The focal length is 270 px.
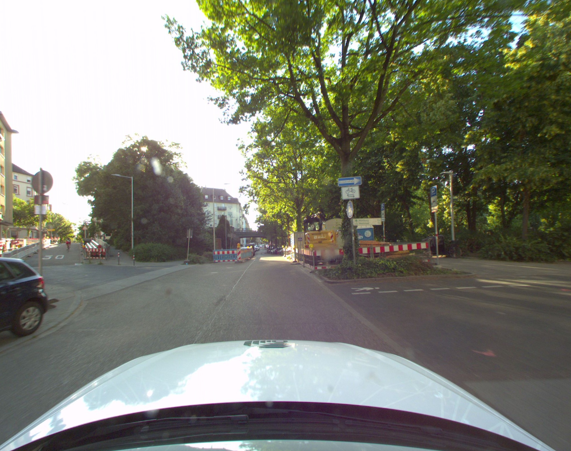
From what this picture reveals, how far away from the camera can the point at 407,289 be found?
769 centimetres

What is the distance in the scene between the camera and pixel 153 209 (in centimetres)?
2384

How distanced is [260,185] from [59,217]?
77960mm

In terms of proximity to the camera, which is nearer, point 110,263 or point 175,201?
point 110,263

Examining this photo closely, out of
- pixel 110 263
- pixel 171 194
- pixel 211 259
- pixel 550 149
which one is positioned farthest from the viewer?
pixel 171 194

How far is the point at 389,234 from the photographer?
25.5 meters

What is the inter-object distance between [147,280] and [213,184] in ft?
50.8

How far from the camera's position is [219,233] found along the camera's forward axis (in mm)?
52490

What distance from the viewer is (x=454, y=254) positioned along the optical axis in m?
15.3

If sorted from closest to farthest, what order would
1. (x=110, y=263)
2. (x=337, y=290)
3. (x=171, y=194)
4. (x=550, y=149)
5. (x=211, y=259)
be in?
(x=337, y=290) < (x=550, y=149) < (x=110, y=263) < (x=211, y=259) < (x=171, y=194)

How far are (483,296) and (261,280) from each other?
21.4ft

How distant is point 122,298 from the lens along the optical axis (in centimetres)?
735

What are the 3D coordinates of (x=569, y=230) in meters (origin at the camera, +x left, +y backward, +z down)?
(-12.86, -13.55, 0.24)

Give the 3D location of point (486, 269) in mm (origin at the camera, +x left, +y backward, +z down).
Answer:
(-7347, -10609, 1628)

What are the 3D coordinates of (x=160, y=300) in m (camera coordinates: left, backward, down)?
(3.38, -6.87, 2.00)

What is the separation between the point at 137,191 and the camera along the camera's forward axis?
24110 mm

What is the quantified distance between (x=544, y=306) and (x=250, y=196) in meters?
21.7

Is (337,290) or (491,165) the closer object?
(337,290)

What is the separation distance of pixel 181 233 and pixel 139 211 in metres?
4.73

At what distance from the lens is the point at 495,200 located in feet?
71.0

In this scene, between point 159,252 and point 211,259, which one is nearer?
point 159,252

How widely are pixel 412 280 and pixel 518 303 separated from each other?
3.01m

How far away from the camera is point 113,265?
1798 cm
